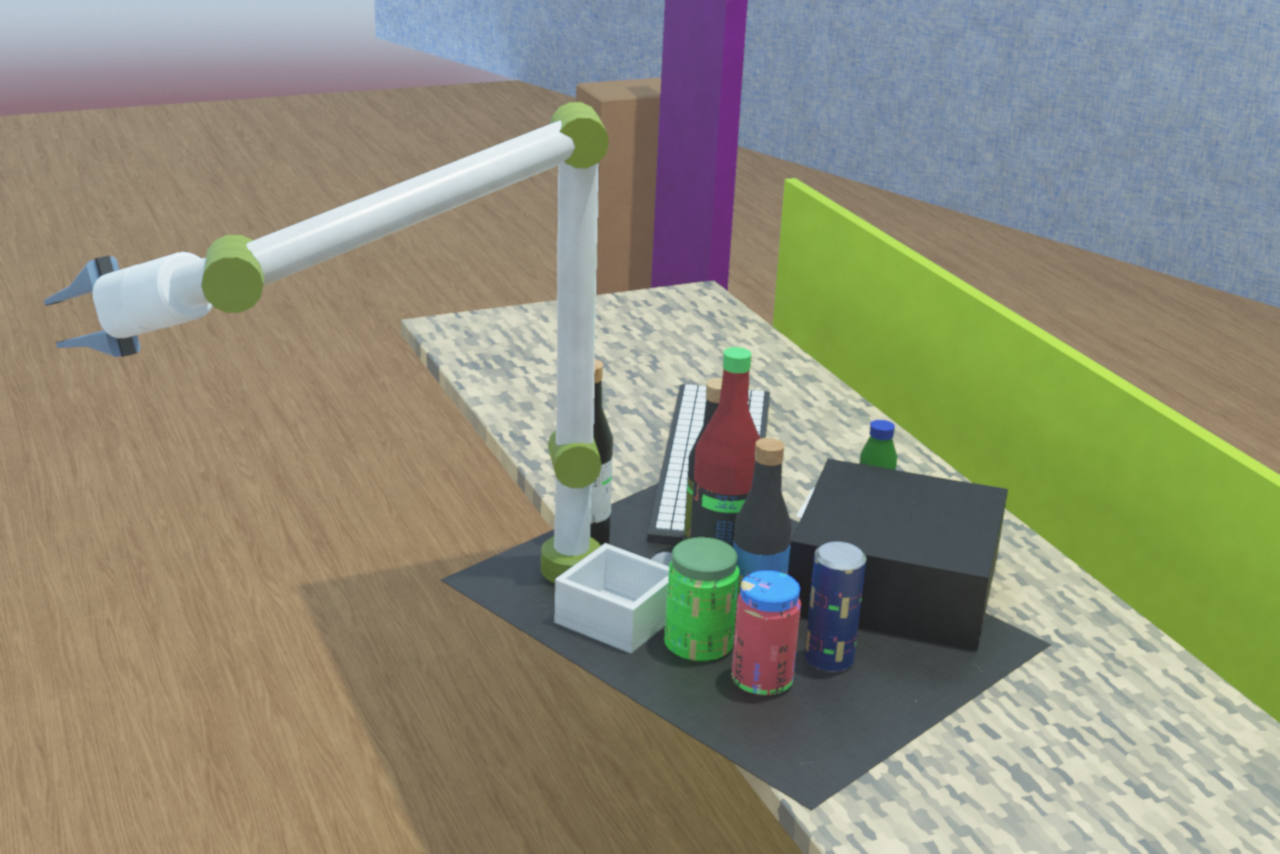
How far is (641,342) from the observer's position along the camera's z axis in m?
2.526

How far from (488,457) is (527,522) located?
0.961 ft

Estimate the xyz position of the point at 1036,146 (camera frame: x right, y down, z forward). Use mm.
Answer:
(1179, -834, 4905)

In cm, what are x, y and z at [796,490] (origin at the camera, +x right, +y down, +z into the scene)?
(20.1, 8.1, 211.7)

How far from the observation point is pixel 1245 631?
6.276 feet

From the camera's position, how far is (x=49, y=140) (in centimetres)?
543.6

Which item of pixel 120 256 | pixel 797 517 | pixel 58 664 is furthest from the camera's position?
pixel 120 256

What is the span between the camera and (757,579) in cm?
168.7

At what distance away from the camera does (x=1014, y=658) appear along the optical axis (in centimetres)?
178.8

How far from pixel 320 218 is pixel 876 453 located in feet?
2.566

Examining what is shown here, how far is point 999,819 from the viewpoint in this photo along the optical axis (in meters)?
1.547

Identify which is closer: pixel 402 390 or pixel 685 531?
pixel 685 531

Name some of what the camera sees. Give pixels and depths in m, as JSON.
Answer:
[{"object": "can", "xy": [834, 606], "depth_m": 1.708}, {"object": "bin", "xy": [607, 611], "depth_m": 1.764}]

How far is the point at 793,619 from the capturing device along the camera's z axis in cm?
167.1

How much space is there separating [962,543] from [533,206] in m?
3.389

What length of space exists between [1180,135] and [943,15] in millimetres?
835

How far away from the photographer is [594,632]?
1.786 metres

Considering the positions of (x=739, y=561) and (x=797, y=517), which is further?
(x=797, y=517)
